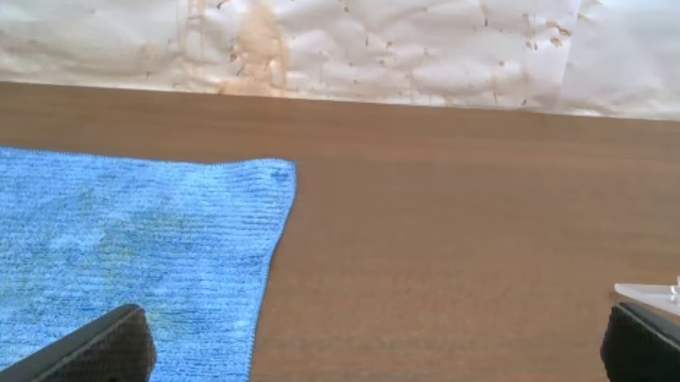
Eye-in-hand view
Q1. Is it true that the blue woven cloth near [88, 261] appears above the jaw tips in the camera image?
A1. Yep.

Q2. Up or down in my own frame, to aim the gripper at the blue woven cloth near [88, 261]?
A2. Down.

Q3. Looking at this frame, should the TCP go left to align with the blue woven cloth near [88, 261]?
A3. Yep.

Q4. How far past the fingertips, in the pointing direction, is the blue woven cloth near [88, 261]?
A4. 0.180 meters.

